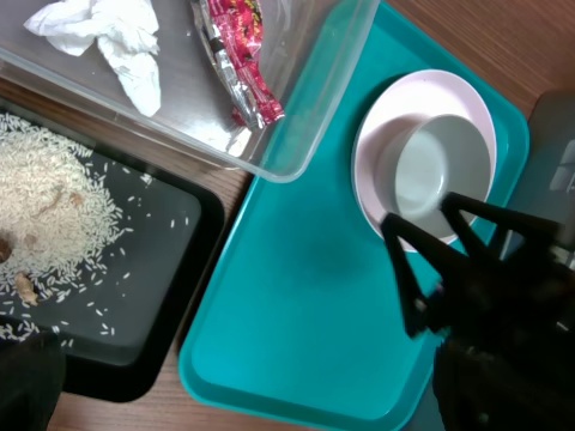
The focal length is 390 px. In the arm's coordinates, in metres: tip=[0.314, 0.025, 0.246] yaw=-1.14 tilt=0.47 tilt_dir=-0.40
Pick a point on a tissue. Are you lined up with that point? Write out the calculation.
Tissue: pixel (72, 22)
Where the gripper would land: (144, 215)
Offset right in the image ≈ -0.047 m
Offset up in the image ≈ 0.136 m
Image right, in the arm's axes = (cos(yaw), sin(yaw)) = (cos(-1.14), sin(-1.14)) = (0.418, -0.909)
Image up, in the arm's axes = (-sin(yaw), cos(yaw)) = (0.909, 0.418)
Move = offset right × image right + offset up × image up = -0.047 × (0.418, -0.909) + 0.136 × (0.909, 0.418) = (0.104, 0.100) m
Goal = tip + move = (0.314, 0.025) + (0.104, 0.100) = (0.418, 0.125) m
Length of the move = √(0.104² + 0.100²) = 0.144 m
Lined up (within 0.02 m)? 0.144 ≥ 0.02, so no
